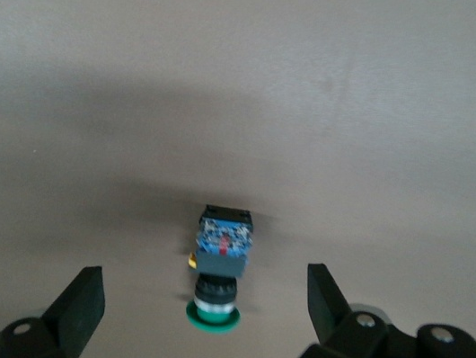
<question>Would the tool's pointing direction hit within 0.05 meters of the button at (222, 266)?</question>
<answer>yes</answer>
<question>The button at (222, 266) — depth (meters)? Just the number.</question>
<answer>0.226</answer>
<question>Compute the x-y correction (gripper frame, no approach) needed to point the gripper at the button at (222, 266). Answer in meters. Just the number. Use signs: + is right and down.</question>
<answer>0.007, 0.027</answer>
